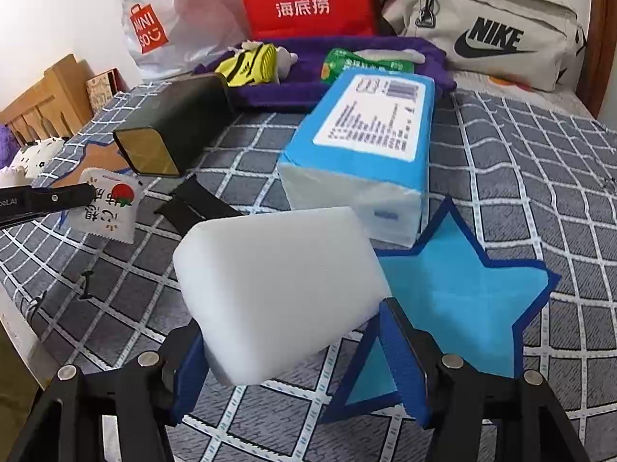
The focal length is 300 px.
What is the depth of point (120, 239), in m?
0.21
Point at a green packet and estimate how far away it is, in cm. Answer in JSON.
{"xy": [338, 59], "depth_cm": 33.6}
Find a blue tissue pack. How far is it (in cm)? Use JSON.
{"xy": [360, 152], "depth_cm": 16.9}
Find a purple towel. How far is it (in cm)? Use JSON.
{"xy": [301, 92], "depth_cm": 29.6}
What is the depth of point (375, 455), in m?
0.11
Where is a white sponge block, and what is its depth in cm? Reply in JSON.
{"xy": [272, 288], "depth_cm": 9.9}
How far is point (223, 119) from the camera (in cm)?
31.7
